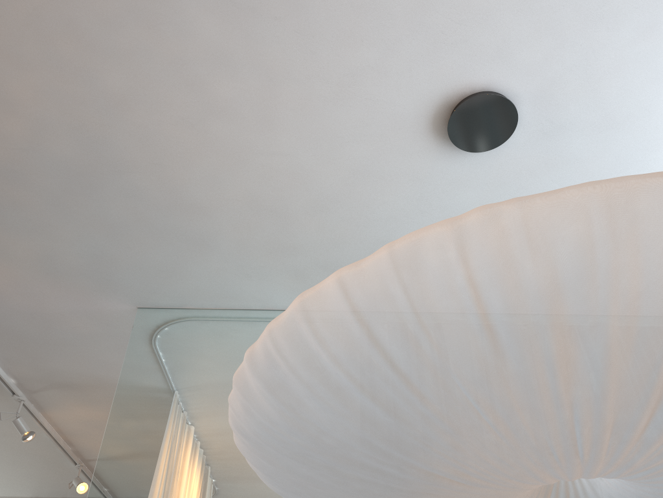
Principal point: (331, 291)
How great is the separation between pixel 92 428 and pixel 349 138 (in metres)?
3.04

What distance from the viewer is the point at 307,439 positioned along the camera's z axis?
3.40ft

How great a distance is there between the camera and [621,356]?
0.78 metres

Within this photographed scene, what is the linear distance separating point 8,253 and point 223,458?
1341mm

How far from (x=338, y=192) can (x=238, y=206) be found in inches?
16.3

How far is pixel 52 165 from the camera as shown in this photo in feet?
7.15

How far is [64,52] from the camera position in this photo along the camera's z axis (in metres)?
1.82

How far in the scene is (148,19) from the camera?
1735 mm

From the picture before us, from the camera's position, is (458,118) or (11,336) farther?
(11,336)

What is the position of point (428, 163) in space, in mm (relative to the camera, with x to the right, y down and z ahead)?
(365, -483, 2159)

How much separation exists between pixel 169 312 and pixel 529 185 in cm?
179

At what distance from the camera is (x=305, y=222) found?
95.0 inches

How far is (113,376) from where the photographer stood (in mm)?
3451

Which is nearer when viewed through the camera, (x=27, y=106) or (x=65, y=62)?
(x=65, y=62)

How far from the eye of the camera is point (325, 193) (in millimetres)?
2280

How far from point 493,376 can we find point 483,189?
5.16 feet

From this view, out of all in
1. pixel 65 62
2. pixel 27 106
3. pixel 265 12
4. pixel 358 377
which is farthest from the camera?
pixel 27 106

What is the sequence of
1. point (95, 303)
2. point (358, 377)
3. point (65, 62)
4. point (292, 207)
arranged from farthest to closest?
point (95, 303) → point (292, 207) → point (65, 62) → point (358, 377)

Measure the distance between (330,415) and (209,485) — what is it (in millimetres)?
1583

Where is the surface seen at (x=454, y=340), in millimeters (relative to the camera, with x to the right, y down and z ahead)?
(173, 67, 802)

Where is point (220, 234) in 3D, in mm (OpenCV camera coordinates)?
(-479, -249, 2471)

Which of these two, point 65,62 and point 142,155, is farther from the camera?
point 142,155

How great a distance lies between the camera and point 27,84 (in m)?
1.91
